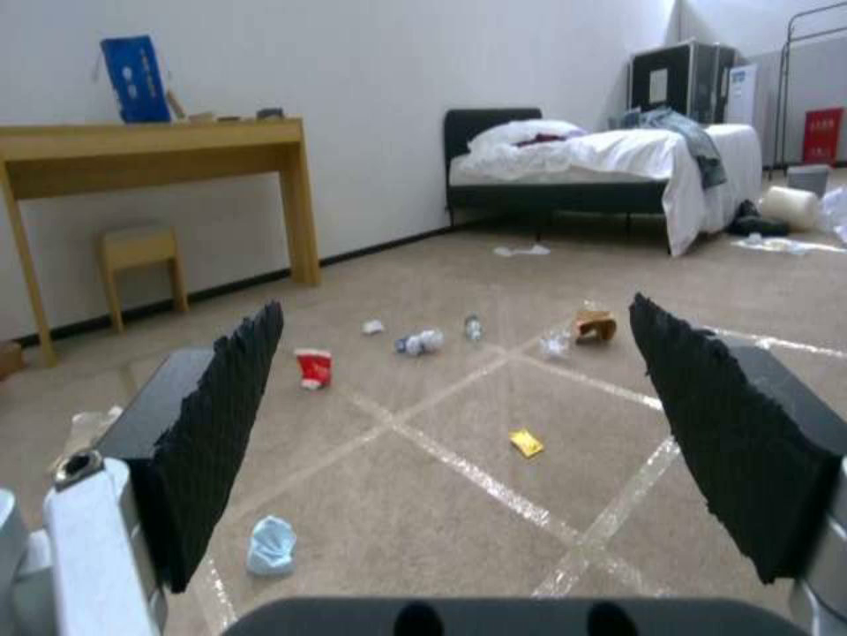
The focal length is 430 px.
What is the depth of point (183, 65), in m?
2.512
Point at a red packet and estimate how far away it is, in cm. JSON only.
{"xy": [316, 360], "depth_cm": 147.3}
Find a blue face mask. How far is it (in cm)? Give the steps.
Position in the image: (272, 541)
Edges: (251, 544), (293, 548)
Span in pixels = √((293 - 251)² + (548 - 544)²) = 42 px
True span ≈ 8.0 cm
Distance = focal length · true span / span in pixels = 430 · 8.0 / 42 = 81.9 cm
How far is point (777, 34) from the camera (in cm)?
542.2
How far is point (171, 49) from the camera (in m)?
2.471
